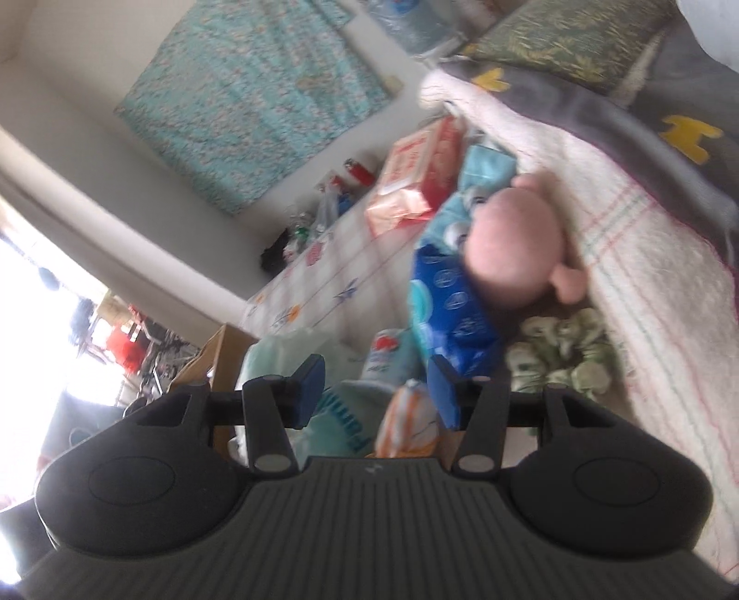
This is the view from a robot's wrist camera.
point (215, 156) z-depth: 6.3 feet.
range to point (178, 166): 6.4 feet.
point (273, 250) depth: 7.5 feet.
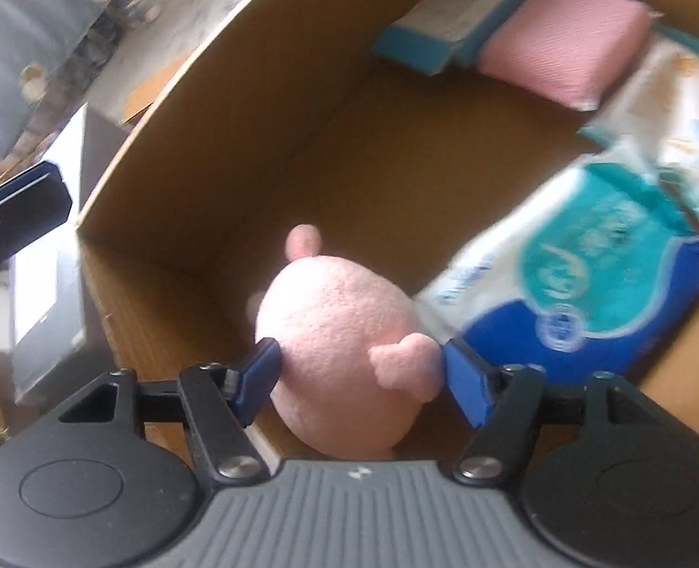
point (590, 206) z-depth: 0.5 feet.
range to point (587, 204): 0.5 feet.
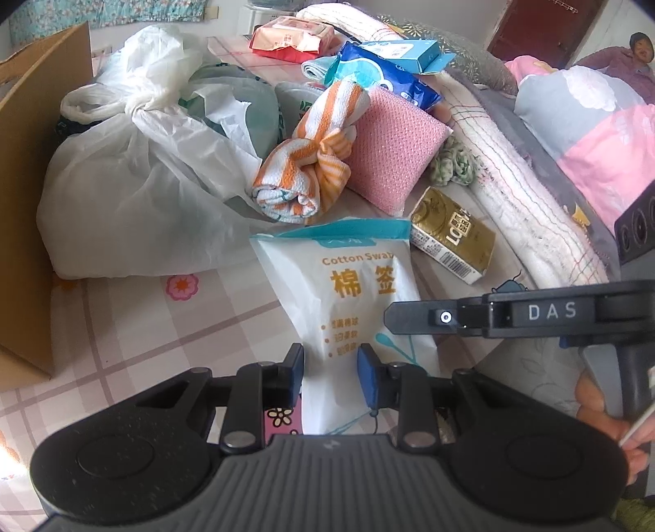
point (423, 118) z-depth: 0.8 feet.
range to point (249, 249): 0.6 feet.
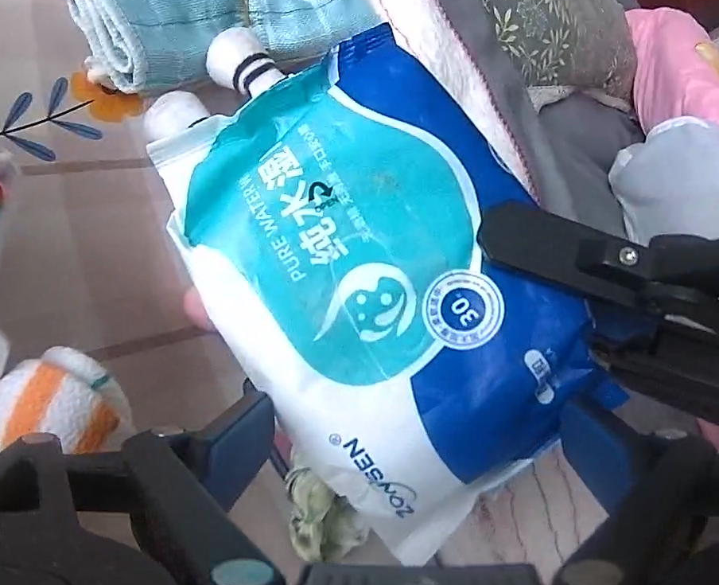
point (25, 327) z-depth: 0.5 feet.
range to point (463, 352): 0.5 feet.
